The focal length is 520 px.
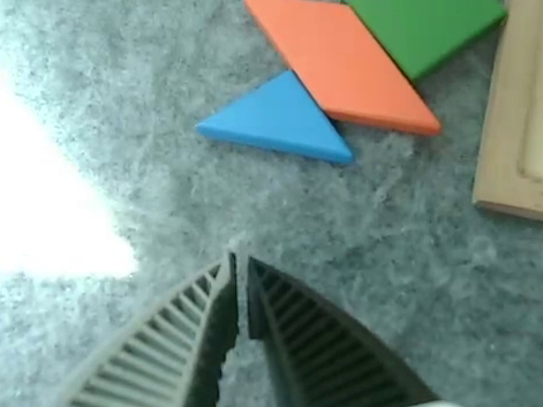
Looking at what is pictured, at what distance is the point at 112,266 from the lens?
0.141 m

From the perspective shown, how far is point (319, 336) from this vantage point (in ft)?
0.321

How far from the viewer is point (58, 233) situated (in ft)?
0.470

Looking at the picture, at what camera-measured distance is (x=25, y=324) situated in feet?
0.458

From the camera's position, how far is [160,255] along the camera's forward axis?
0.141 meters

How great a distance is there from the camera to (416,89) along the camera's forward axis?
14.7cm

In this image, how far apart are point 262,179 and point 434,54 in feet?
0.187

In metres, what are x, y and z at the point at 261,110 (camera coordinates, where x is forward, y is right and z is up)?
(0.139, -0.003, 0.025)

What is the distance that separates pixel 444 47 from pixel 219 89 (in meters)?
0.063

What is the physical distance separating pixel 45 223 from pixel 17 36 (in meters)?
0.058

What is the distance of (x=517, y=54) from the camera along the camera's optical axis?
0.139 meters

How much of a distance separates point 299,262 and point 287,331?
4.0 centimetres

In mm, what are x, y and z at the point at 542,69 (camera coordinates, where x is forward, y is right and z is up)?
(139, 73, 36)

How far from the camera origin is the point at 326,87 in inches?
5.51

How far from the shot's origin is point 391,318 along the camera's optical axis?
135mm

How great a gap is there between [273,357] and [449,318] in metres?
0.056

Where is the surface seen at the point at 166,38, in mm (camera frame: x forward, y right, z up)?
(154, -31, 48)
